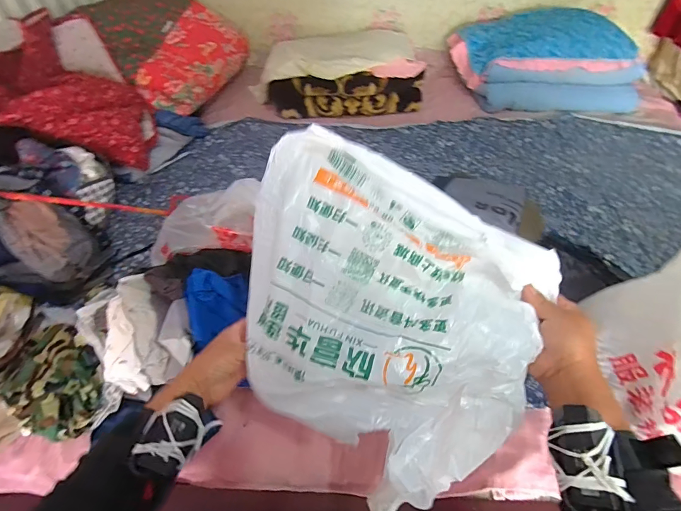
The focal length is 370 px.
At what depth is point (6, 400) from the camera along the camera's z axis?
64.4cm

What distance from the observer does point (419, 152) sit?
4.214 feet

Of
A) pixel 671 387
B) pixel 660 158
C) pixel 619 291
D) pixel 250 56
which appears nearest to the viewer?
pixel 671 387

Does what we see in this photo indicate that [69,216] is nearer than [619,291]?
No

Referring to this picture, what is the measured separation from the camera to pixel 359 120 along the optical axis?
4.879ft

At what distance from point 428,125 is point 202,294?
1.111m

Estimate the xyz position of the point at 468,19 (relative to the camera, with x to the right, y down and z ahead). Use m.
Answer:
(0.600, -1.100, 1.720)

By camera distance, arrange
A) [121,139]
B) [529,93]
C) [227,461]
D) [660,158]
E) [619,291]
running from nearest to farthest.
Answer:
[619,291], [227,461], [121,139], [660,158], [529,93]

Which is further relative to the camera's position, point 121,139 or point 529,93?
point 529,93

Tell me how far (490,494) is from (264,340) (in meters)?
0.467

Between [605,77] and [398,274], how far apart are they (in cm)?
155.7

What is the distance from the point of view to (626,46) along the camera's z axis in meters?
1.347

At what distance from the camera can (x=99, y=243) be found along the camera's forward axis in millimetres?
945

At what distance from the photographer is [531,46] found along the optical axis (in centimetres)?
139.8

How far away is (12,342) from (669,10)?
2.588 m

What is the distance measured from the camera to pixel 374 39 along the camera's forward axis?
1512mm

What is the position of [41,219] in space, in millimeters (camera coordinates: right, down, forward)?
(-692, -84, 864)

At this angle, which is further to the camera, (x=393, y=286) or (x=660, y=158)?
(x=660, y=158)

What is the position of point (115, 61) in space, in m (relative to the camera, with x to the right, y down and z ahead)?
(-0.771, -0.664, 1.278)

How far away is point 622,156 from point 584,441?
132.2 centimetres

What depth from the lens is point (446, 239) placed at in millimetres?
423

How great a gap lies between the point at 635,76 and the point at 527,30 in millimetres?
440

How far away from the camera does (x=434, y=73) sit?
1674 millimetres
